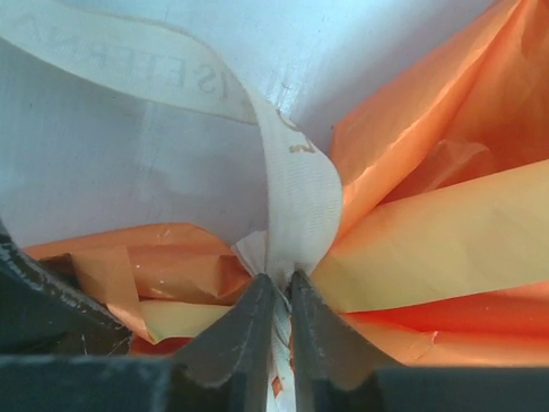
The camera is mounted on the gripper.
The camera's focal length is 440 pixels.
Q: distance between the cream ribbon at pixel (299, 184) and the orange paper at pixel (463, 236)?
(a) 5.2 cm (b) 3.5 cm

(a)

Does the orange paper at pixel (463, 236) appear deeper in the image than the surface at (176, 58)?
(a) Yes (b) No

(b)

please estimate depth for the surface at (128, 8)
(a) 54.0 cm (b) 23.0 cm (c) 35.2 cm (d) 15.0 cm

(d)

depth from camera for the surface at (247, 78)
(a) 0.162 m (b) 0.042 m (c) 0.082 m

(a)

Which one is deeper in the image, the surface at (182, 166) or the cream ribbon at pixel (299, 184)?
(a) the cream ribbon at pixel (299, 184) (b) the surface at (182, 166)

(b)

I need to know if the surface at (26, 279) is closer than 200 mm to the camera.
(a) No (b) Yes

(b)

